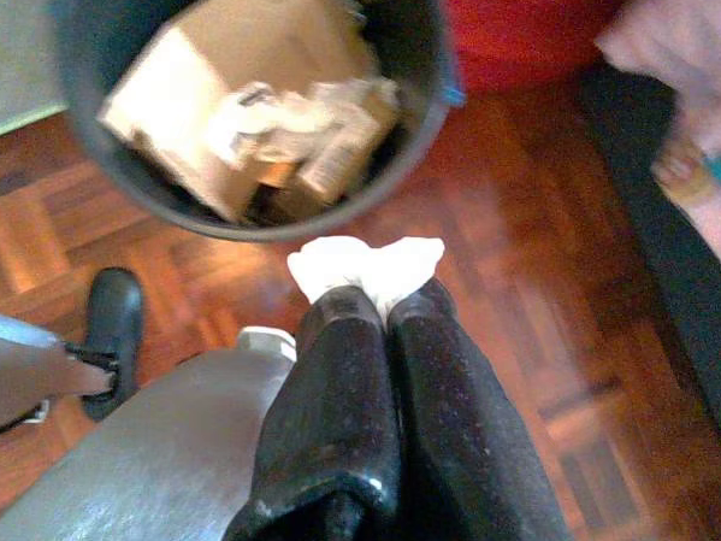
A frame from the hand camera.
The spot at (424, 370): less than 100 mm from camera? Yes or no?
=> yes
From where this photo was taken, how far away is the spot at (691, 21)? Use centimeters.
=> roughly 40.9 cm
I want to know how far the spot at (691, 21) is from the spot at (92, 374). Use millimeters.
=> roughly 662 mm
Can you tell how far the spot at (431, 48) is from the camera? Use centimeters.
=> roughly 38.6 cm
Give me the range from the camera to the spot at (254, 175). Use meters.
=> roughly 0.504 m
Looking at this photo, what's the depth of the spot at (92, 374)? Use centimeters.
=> roughly 51.6 cm
